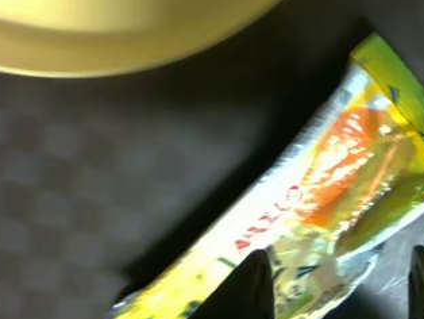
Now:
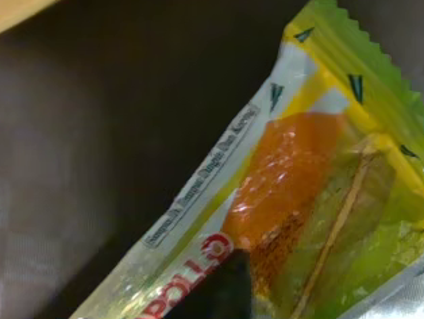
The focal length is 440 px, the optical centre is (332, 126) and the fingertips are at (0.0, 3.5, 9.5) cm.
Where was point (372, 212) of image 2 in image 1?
[404, 170]
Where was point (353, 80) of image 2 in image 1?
[393, 90]
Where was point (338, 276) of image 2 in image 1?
[374, 211]
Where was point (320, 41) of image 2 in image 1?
[375, 66]
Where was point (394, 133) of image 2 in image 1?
[416, 123]
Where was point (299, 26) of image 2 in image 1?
[363, 57]
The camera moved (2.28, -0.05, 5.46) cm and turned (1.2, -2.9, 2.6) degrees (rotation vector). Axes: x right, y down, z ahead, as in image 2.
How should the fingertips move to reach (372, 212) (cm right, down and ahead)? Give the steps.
Match in image 1: (404, 170)
Lens distortion: small
Corrected for the turn = (404, 170) rotated by (-1.2, 2.9, -2.6) degrees = (429, 176)
Parallax in x = 429 − 372 = 57 px
Pixels from centre = 429 − 332 = 97 px
Depth = (focal length × move right − pixels from centre × move ahead) / parallax = (440 × 2.28 − 97 × 5.46) / 57 = (1003.2 − 529.62) / 57 = 473.58 / 57 = 8.3 cm
Right of the camera = (x − centre x) × depth / focal length = (372 − 332) × 8.3 / 440 = 0.8 cm
Down from the camera = (y − centre y) × depth / focal length = (212 − 126) × 8.3 / 440 = 1.6 cm
From the fingertips = (right, down, depth) − fingertips = (0.8, 1.6, 8.3) − (0.0, 3.5, 9.5) = (0.8, -1.9, -1.2) cm
Between the fingers? no
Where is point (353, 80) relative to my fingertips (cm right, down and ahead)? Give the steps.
Match in image 1: (393, 90)
Lens distortion: small
Corrected for the turn = (393, 90) rotated by (-1.2, 2.9, -2.6) degrees = (414, 96)
Parallax in x = 414 − 353 = 61 px
Pixels from centre = 414 − 332 = 82 px
Depth = (focal length × move right − pixels from centre × move ahead) / parallax = (440 × 2.28 − 82 × 5.46) / 61 = (1003.2 − 447.72) / 61 = 555.48 / 61 = 9.1 cm
Right of the camera = (x − centre x) × depth / focal length = (353 − 332) × 9.1 / 440 = 0.4 cm
Down from the camera = (y − centre y) × depth / focal length = (80 − 126) × 9.1 / 440 = -1.0 cm
From the fingertips = (right, down, depth) − fingertips = (0.4, -1.0, 9.1) − (0.0, 3.5, 9.5) = (0.4, -4.5, -0.4) cm
Between the fingers? no
